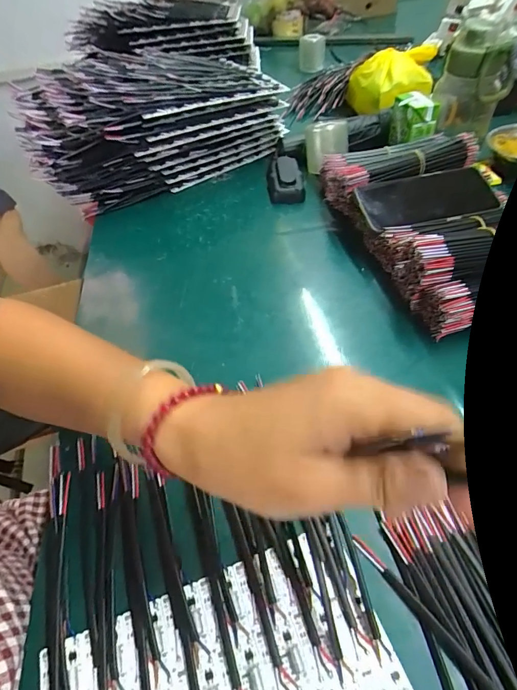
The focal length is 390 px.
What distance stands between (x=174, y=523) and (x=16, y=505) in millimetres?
222

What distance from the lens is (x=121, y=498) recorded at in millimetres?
299

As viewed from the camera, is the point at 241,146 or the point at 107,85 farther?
the point at 241,146

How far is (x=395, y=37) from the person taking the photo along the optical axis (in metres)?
0.930

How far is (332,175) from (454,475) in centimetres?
44.5

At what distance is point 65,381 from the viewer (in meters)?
0.260

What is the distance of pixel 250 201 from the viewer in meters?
0.597

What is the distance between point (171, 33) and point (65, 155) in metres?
0.430

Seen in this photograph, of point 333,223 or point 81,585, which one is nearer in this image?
point 81,585

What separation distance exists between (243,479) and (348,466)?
0.145 feet

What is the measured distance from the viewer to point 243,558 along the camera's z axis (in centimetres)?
27.4

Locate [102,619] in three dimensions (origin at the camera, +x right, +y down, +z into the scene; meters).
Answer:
(-0.102, 0.179, 0.254)

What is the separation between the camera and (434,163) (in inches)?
18.88

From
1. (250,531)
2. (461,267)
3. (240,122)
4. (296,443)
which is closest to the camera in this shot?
(296,443)

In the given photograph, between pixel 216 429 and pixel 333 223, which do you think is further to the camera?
pixel 333 223

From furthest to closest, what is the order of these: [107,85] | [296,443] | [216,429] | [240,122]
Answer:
[240,122]
[107,85]
[216,429]
[296,443]

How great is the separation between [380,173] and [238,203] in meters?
0.216

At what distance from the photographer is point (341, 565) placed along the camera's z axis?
10.54 inches

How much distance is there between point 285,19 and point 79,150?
807 millimetres

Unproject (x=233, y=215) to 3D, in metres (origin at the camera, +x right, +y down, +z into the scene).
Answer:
(-0.037, -0.190, 0.574)

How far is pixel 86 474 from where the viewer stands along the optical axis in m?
0.317

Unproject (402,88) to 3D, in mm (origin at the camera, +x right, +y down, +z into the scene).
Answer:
(225, -400, 608)

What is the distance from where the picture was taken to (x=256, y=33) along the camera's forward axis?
3.417 ft
